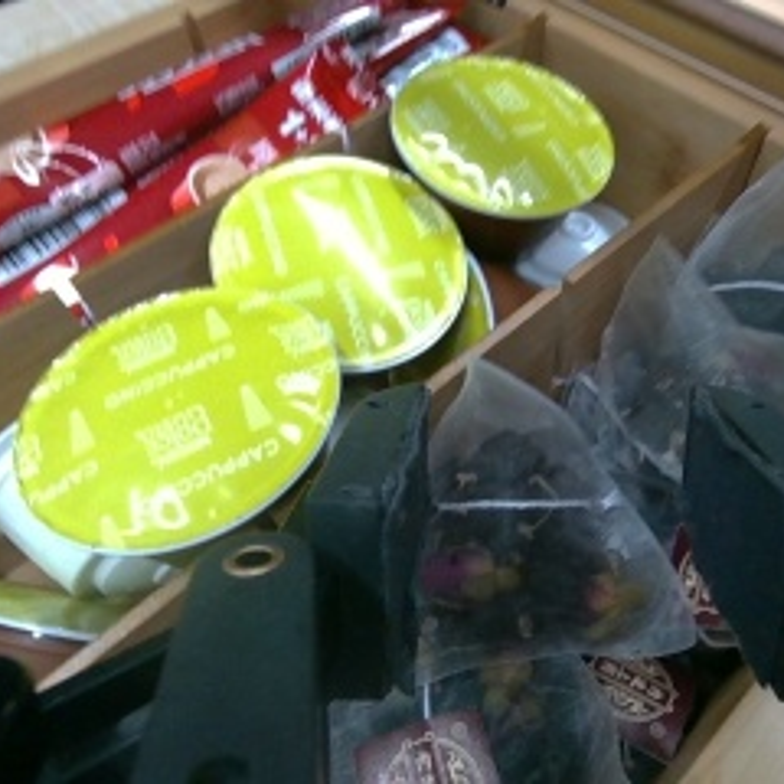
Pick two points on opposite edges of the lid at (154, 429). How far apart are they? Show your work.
Actual span ≈ 5.2 cm
Edge pixels: (24, 495), (328, 343)
Span in pixels = √((328 - 24)² + (495 - 343)²) = 340 px
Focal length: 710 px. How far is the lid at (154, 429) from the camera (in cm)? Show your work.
Distance = focal length · actual span / span in pixels = 710 · 5.2 / 340 = 10.9 cm
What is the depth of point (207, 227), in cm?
15.1
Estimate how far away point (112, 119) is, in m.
0.160
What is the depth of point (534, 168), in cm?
16.1
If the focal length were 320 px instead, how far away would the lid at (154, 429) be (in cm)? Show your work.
Distance = focal length · actual span / span in pixels = 320 · 5.2 / 340 = 4.9 cm
